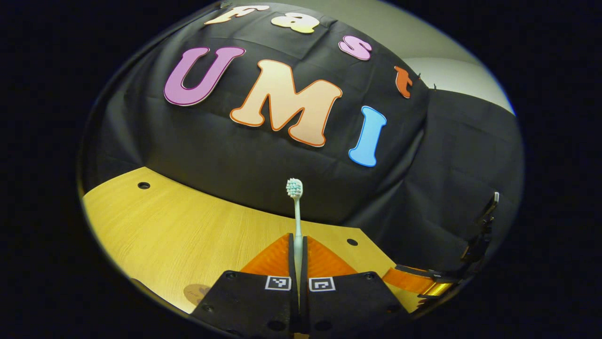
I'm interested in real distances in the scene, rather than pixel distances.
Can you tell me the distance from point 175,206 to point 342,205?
0.664 meters

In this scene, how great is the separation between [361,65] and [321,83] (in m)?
0.241

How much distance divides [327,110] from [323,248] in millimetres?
507

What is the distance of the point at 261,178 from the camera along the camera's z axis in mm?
528

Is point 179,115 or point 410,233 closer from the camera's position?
point 179,115

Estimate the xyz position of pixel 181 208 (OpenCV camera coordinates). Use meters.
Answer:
(-0.386, 0.128, 0.363)

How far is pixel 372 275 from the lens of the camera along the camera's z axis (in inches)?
2.38

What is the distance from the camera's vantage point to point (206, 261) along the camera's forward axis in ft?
0.770

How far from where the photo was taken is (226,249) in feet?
1.008

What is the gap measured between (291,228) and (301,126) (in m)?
0.426

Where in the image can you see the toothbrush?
(296, 211)

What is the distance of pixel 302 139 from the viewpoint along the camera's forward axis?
50.9 cm

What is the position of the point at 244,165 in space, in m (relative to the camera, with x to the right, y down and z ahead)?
(-0.193, -0.030, 0.499)

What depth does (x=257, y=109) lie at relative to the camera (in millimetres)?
438

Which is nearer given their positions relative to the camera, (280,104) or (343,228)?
(280,104)

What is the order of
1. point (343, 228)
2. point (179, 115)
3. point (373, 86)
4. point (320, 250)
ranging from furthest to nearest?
point (343, 228) → point (373, 86) → point (179, 115) → point (320, 250)

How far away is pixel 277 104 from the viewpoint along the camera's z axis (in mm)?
448

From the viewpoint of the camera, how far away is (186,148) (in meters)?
0.427
